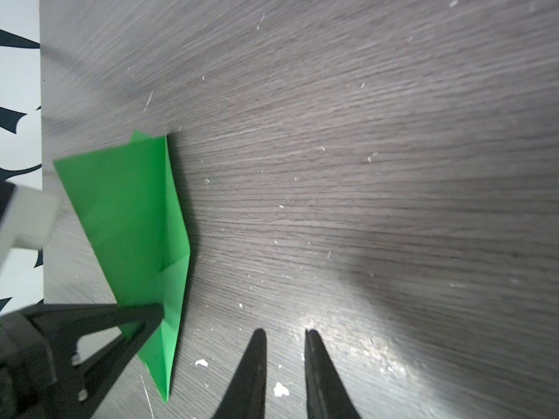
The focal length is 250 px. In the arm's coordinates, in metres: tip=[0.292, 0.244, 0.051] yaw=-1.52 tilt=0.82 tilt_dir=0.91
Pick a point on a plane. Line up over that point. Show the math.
Plane: pixel (130, 212)
Going straight down, the gripper lands at: (330, 310)
Offset right in the picture ≈ -0.147 m
Offset up in the picture ≈ 0.044 m
Picture right, in the arm's axes = (cos(yaw), sin(yaw)) = (cos(-1.52), sin(-1.52)) = (0.051, -0.999)
Picture up, in the arm's axes = (-sin(yaw), cos(yaw)) = (0.999, 0.051)
Move = offset right * picture right + offset up * picture up = -0.147 * (0.051, -0.999) + 0.044 * (0.999, 0.051) = (0.036, 0.149) m
New position = tip + move = (0.292, 0.244) + (0.036, 0.149) = (0.328, 0.393) m
Length of the move = sqrt(0.036^2 + 0.149^2) = 0.153 m
Lined up to begin with (within 0.02 m)? 0.153 >= 0.02, so no
